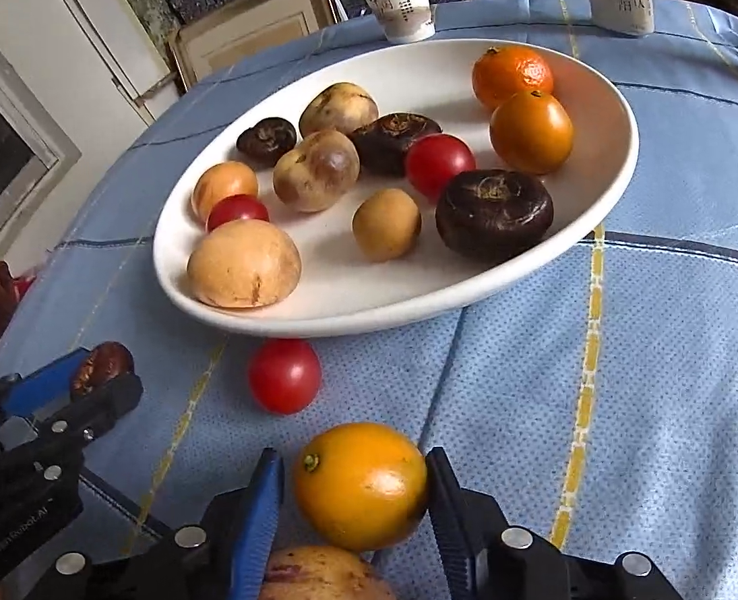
Q1. Range to the small orange fruit located at [362, 485]? Answer in mm.
A1. 94mm

Q2. what is distance of the red tomato located at [283, 374] to the camera
Answer in mm.
A2. 138mm

Q3. Quick one: depth of the white oval plate located at [615, 178]? Answer in mm.
A3. 121mm

